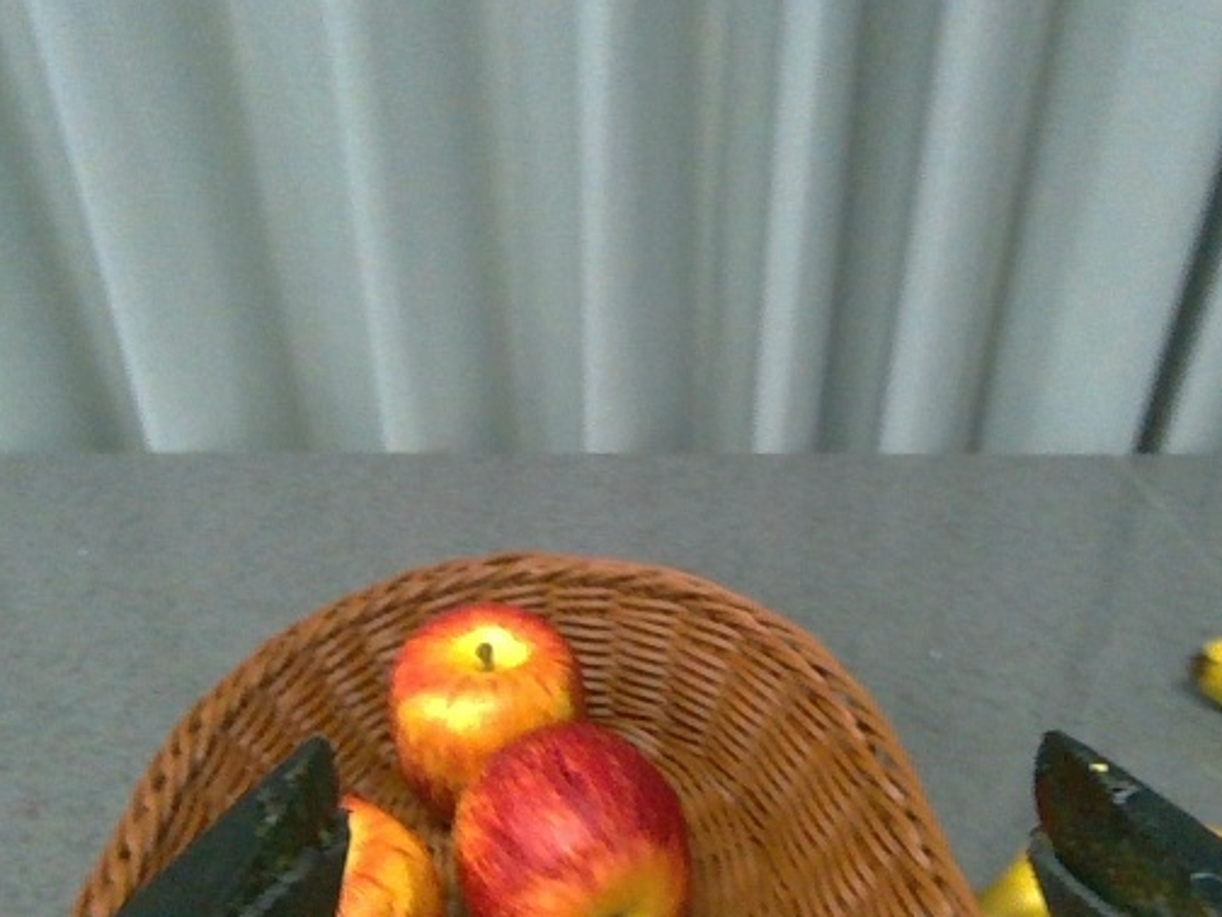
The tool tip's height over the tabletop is 212 millimetres.
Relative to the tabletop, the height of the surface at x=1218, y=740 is 0 millimetres.
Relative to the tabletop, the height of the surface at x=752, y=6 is 256 millimetres.
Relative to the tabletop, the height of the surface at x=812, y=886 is 32 millimetres.
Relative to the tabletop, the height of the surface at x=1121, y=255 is 125 millimetres.
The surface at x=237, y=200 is 158 millimetres above the tabletop.
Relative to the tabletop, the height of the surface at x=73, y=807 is 0 millimetres.
